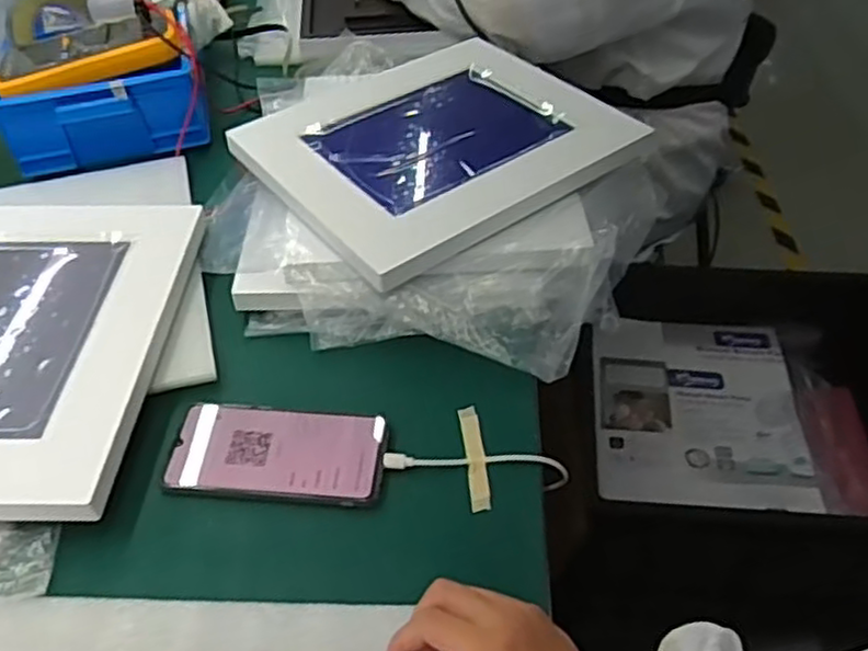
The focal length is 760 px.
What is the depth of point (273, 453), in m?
0.525
